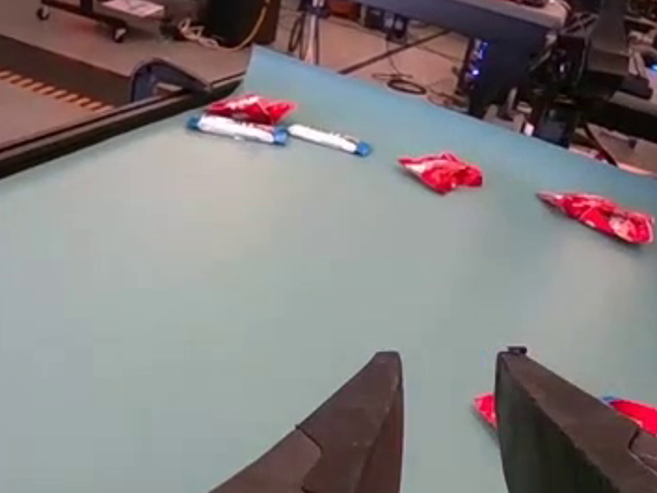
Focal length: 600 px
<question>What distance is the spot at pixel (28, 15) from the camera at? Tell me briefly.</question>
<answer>About 411.2 cm.</answer>
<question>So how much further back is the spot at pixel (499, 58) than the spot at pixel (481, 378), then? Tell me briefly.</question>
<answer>80.4 cm.</answer>
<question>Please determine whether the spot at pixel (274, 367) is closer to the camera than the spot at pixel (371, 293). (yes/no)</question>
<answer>Yes</answer>
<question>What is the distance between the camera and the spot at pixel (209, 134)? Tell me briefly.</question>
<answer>About 59.6 cm from the camera.</answer>
